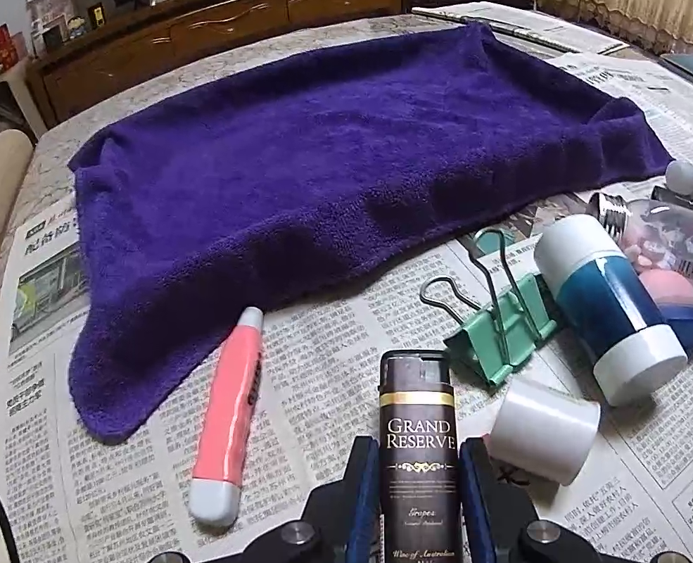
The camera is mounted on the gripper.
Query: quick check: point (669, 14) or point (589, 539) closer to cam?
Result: point (589, 539)
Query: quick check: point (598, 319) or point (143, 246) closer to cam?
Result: point (598, 319)
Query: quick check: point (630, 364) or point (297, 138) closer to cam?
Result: point (630, 364)
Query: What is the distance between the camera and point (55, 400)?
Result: 16.9 cm
